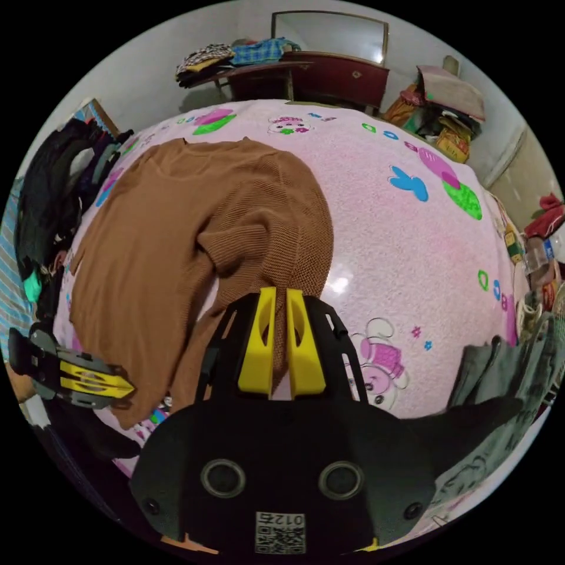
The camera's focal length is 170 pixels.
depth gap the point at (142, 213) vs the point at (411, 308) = 7.1 centimeters
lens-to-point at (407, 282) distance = 16.3 centimeters
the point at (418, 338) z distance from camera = 14.8 centimeters
